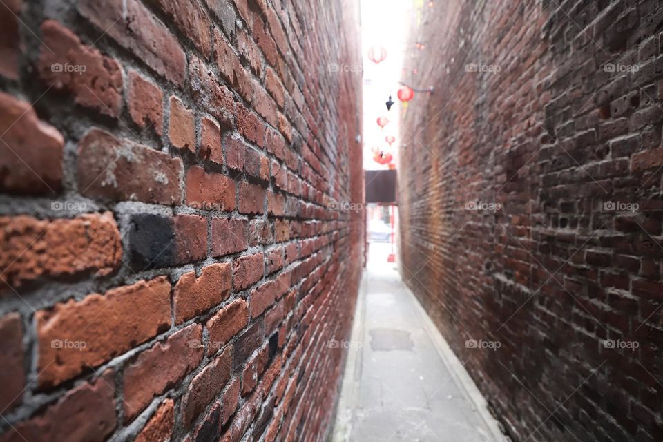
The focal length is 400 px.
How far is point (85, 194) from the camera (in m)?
0.376
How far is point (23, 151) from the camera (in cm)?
31.9
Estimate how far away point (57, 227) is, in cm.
34.8
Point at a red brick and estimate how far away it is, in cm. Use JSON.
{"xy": [99, 329], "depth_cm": 38.8}
